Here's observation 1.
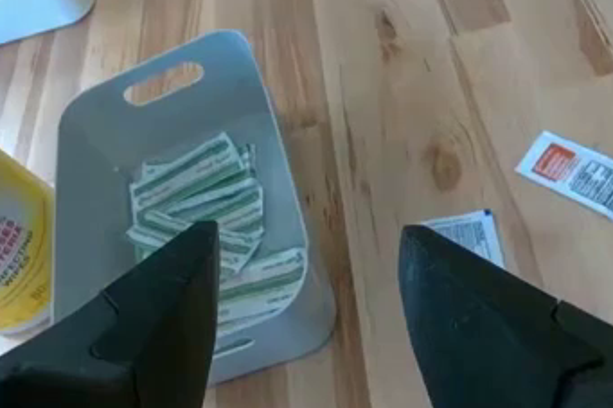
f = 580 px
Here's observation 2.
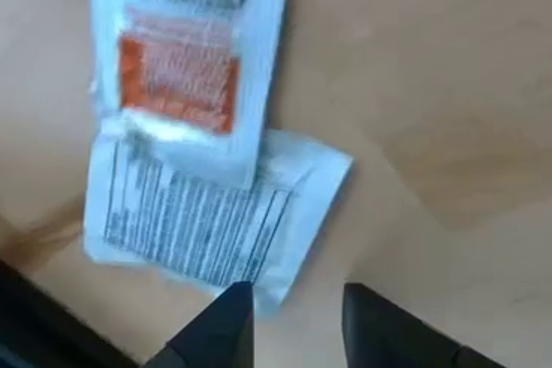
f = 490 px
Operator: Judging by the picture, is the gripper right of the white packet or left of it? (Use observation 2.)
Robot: Right
